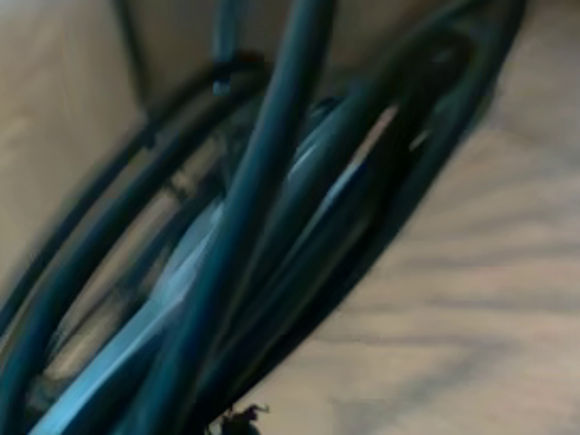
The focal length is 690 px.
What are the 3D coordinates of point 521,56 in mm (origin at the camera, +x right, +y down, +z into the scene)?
(46, -32, 148)

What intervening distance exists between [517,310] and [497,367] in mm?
18

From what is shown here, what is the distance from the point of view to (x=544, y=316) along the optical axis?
0.16 meters

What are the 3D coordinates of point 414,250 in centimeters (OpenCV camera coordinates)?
(3.2, 0.9, 18.8)

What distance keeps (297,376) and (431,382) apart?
70 mm

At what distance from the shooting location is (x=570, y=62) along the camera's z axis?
14.0cm

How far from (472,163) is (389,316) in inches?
2.33

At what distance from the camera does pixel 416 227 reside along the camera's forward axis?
0.609ft

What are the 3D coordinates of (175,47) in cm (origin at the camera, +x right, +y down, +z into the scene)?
(-4.2, -6.2, 25.2)

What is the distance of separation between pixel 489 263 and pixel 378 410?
76mm

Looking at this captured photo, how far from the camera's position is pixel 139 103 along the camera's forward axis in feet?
0.95

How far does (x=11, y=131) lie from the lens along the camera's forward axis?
0.46 metres

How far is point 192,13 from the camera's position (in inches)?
9.28

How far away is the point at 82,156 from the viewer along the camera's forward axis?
14.36 inches

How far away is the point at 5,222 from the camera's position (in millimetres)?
565

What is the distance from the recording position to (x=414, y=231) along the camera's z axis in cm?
18.6
